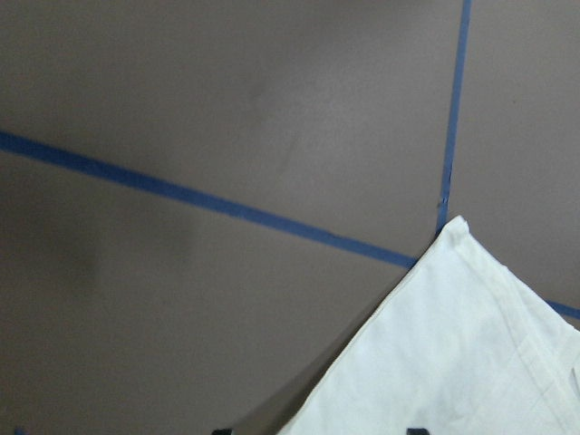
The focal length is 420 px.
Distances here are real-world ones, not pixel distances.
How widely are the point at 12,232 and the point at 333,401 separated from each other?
21.6cm

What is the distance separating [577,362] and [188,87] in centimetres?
41.6

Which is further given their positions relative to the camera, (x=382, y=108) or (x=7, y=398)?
(x=382, y=108)

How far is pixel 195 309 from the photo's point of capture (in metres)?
0.251

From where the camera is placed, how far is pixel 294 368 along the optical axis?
0.896 ft

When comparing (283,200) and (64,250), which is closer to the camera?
(64,250)

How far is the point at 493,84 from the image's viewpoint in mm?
393

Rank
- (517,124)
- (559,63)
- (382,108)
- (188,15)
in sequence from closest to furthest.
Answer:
(188,15) → (382,108) → (517,124) → (559,63)

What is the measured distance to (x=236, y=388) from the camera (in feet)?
0.838

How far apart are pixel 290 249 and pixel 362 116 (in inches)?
4.73

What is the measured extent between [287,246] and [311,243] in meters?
0.018

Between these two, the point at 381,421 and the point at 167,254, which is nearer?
the point at 167,254

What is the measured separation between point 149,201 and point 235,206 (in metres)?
0.052

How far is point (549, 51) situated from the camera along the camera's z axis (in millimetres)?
440

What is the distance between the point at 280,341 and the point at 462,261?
0.560 feet

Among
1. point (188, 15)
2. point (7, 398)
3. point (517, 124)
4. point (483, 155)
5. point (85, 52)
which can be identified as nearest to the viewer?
point (7, 398)

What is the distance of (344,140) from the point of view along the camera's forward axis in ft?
1.023

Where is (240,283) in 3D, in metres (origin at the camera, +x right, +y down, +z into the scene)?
(-0.031, 0.040, 0.265)

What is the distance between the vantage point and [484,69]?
1.279 ft

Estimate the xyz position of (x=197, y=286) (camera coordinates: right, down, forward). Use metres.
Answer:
(-0.056, 0.040, 0.253)

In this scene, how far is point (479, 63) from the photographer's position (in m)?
0.388

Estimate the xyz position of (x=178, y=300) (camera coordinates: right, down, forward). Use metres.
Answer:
(-0.066, 0.047, 0.247)

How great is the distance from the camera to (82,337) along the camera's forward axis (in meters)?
0.224
